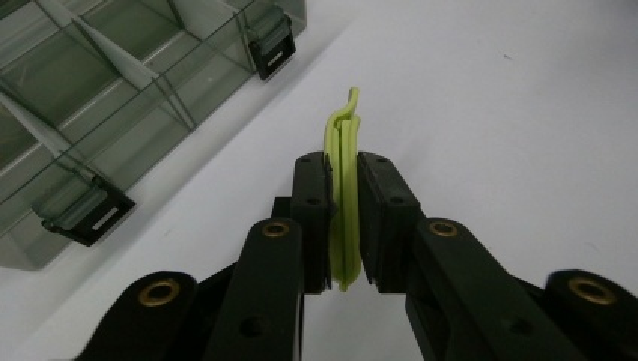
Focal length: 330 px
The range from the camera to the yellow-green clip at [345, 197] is 0.096m.
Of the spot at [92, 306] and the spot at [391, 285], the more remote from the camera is the spot at [92, 306].
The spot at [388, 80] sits 0.182m from the camera.
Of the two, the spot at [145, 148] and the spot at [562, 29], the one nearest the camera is the spot at [145, 148].
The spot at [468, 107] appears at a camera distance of 0.172m.
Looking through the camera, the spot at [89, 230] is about 0.143m away.
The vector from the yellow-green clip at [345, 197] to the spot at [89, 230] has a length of 0.120m.
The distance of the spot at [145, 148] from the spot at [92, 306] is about 0.072m.
